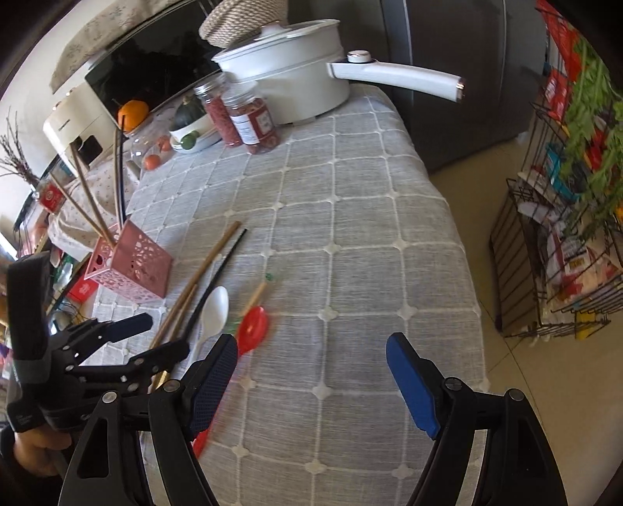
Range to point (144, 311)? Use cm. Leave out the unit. 27.4
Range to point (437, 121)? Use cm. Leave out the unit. 45.1
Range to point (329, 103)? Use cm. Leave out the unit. 34.2
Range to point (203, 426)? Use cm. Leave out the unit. 6.1
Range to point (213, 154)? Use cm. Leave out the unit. 39.8
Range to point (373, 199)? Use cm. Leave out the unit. 26.1
